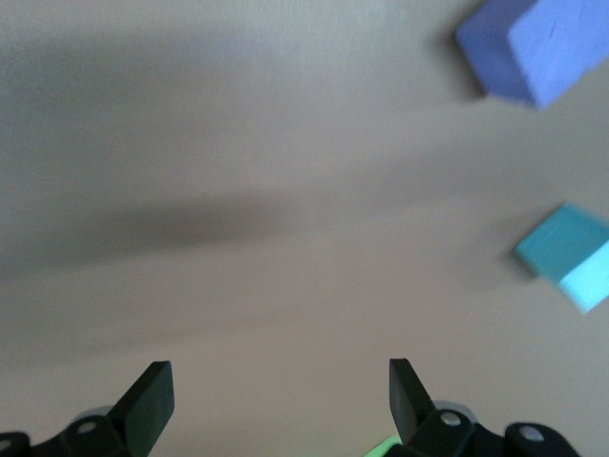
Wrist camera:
The gripper needs to line up with the light blue block at pixel <565, 249>; what side-to-side move does that take (inches)?
Answer: 9.3 inches right
Homework: in the wrist camera image, how far above or below the gripper axis is the purple block at pixel <529, 49> (inches)?
Answer: 6.4 inches up
What is the remaining forward travel for the fingers to reach the light blue block at pixel <565, 249> (inches)?
Answer: Approx. 6.1 inches
how far is the purple block at pixel <529, 49> in front of gripper along the direction its pointing
(Unit: inches)
Answer: Approx. 3.0 inches
In image space from the wrist cam, does the gripper go up or down toward the light blue block at pixel <565, 249>?
Answer: Up
Where does the purple block at pixel <529, 49> sit laterally compared with the fingertips (inches)?
Answer: 5.8 inches right
